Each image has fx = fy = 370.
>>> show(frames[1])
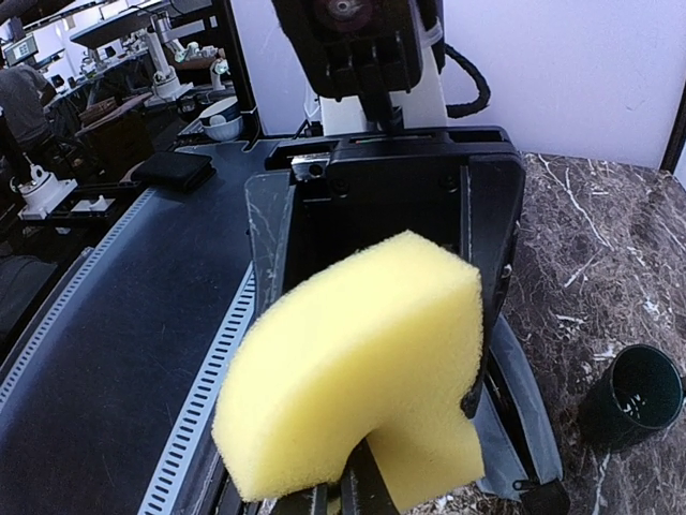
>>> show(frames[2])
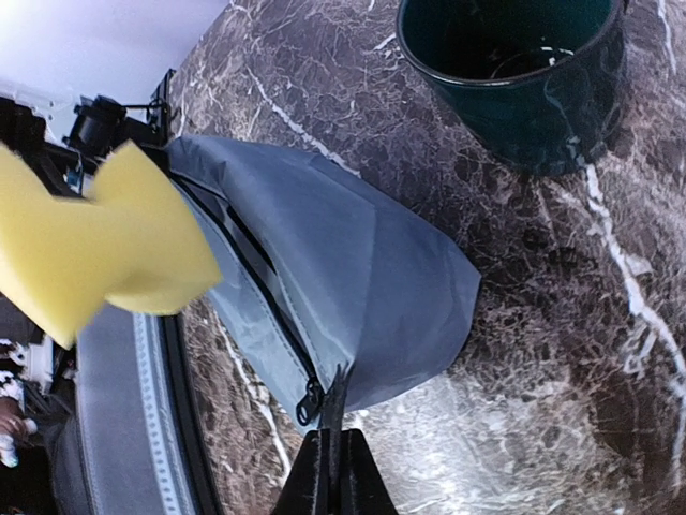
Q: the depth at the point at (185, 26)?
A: Approximately 557 millimeters.
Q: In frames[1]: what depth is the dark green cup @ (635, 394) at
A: Close to 281 millimeters.
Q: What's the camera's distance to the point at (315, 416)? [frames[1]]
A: Looks like 65 millimeters.
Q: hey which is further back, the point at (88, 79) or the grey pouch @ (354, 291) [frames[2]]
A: I'd go with the point at (88, 79).
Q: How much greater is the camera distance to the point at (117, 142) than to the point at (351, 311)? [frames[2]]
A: Close to 357 millimeters.
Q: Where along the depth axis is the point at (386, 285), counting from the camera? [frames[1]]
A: It's roughly 76 millimeters from the lens.
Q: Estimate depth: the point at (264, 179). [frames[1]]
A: It's about 135 millimeters away.
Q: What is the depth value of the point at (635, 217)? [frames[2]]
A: Close to 125 millimeters.
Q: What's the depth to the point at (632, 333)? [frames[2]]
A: 118 millimeters.
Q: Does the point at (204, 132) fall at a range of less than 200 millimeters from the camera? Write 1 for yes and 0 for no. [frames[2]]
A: 0
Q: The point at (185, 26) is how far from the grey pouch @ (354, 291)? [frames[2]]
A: 690 millimeters
